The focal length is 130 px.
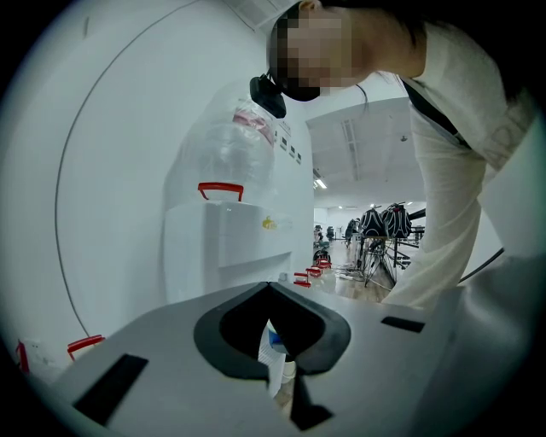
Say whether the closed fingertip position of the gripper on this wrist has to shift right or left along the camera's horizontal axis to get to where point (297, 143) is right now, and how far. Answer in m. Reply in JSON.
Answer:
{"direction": "right", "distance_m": 0.218}

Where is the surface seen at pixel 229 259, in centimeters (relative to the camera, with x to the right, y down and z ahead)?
(-6.7, 6.5, 19.1)

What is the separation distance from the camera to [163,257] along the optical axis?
296mm

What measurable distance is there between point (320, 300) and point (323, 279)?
3.262ft

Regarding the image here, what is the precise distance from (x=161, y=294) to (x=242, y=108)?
23.39 inches

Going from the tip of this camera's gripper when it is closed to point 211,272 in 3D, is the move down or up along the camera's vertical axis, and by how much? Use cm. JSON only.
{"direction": "down", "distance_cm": 2.6}

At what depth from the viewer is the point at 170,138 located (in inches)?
12.05

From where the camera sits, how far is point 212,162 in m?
0.288

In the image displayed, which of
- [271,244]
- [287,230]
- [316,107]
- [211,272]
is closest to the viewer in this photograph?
[211,272]

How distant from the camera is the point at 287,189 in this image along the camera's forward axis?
0.887m

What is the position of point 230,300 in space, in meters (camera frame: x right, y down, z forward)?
(-0.026, 0.052, 0.070)

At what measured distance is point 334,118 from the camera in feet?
4.518

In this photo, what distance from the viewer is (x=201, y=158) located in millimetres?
291

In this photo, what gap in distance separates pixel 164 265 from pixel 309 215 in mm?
1184

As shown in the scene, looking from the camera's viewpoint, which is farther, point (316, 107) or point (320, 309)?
point (316, 107)

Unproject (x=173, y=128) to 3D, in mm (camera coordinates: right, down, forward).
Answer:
(-321, -295, 308)

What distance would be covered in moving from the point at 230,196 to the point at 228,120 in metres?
0.205

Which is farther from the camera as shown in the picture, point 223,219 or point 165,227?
point 165,227

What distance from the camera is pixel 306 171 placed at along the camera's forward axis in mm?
1196

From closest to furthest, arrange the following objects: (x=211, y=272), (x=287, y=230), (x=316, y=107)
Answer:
(x=211, y=272), (x=287, y=230), (x=316, y=107)

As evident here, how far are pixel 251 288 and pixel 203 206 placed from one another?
13.4cm

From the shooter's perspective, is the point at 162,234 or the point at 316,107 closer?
the point at 162,234

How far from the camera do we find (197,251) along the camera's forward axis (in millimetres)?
170

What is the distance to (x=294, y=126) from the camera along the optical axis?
3.316 feet

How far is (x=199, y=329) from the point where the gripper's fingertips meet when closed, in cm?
7.8

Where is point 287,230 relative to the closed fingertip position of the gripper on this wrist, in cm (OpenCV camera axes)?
(3.2, -2.0, 23.0)

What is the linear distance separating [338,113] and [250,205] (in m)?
1.930
